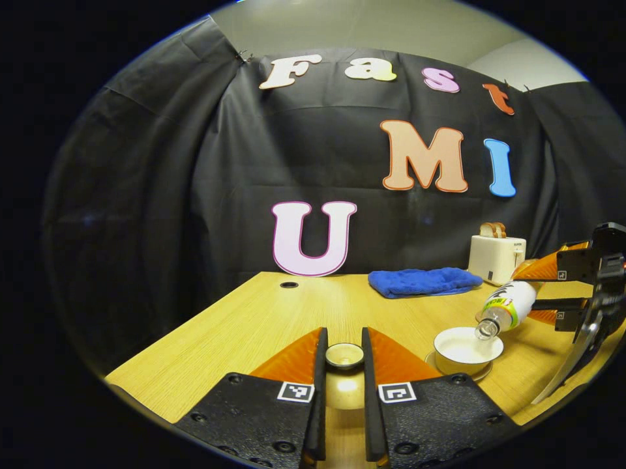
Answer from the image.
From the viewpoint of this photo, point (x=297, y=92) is 75 centimeters away.
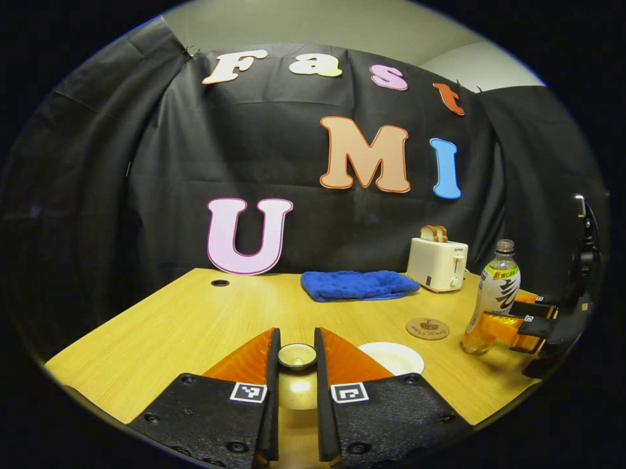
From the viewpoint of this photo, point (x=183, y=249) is 71 centimeters away.
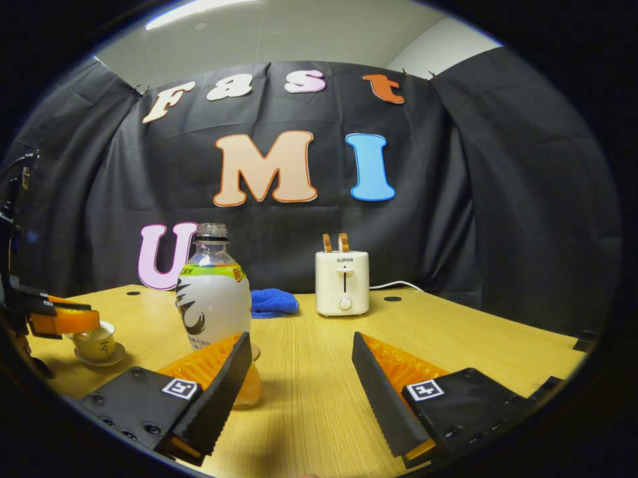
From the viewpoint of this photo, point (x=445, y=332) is 33 centimeters away.
